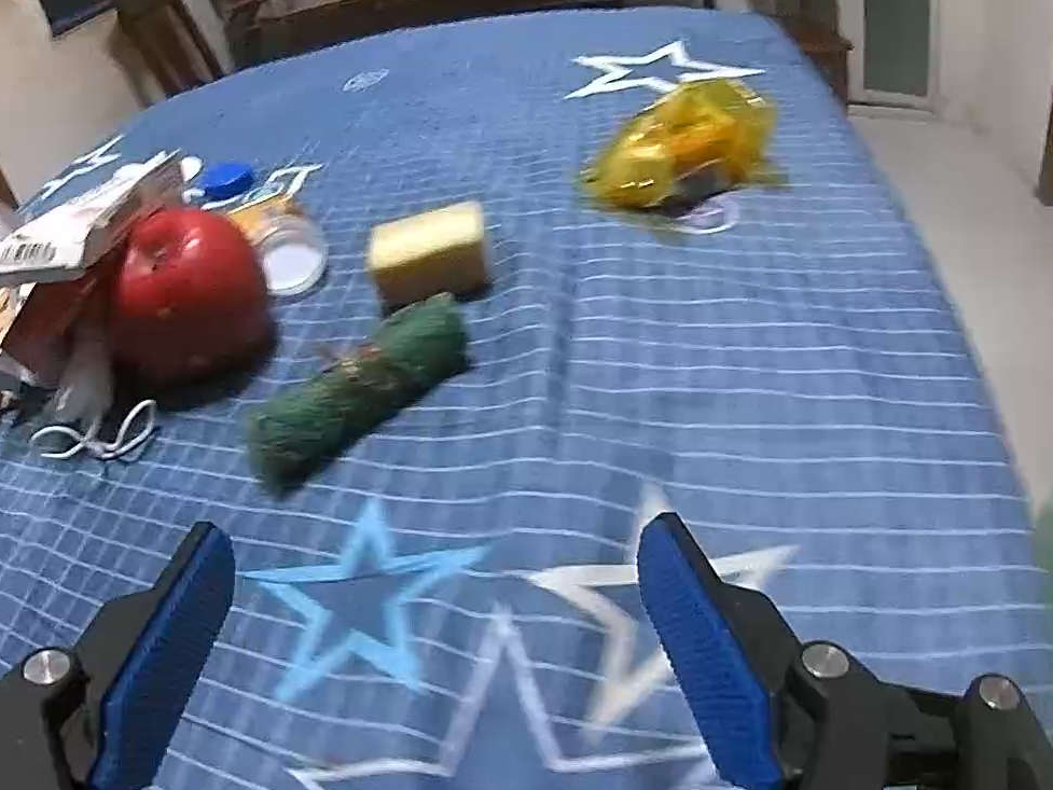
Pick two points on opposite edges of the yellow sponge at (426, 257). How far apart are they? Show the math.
Actual span ≈ 5.1 cm
Edge pixels: (366, 269), (487, 246)
Apparent span = √((487 - 366)² + (269 - 246)²) = 123 px
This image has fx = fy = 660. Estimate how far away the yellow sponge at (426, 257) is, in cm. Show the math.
Depth = focal length × actual span / apparent span = 660 × 5.1 / 123 = 27.4 cm
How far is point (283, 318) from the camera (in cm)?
29.9
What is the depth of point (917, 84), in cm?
173.5
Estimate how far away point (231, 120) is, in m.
0.590
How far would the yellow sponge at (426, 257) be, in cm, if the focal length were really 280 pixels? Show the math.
Depth = focal length × actual span / apparent span = 280 × 5.1 / 123 = 11.6 cm
